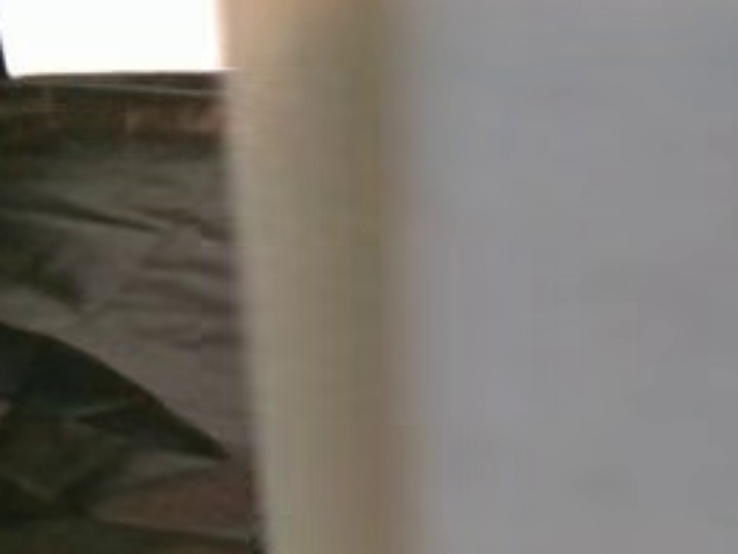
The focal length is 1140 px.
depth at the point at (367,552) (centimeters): 6
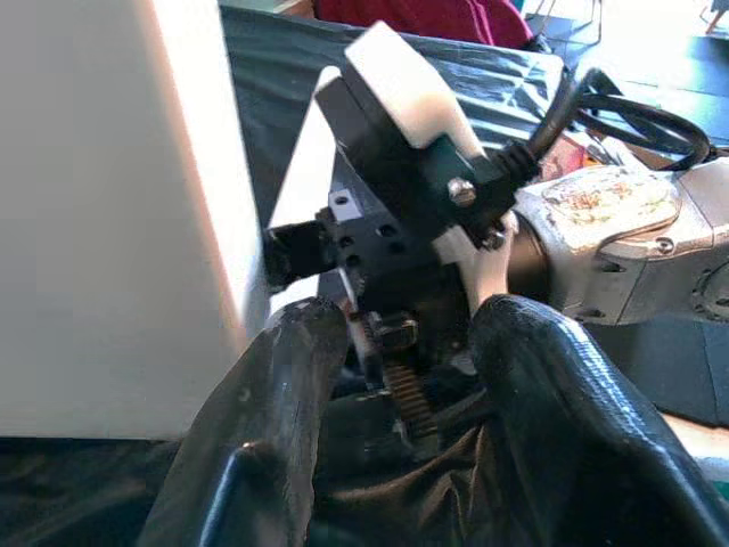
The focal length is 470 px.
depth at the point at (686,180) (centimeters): 17
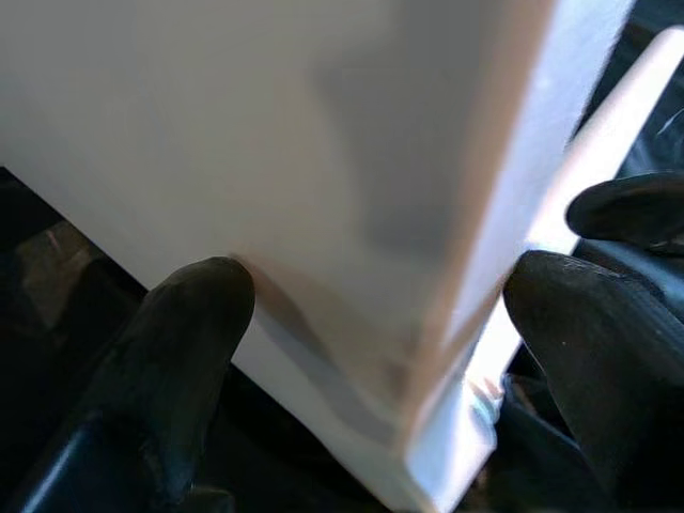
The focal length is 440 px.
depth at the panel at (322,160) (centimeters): 6
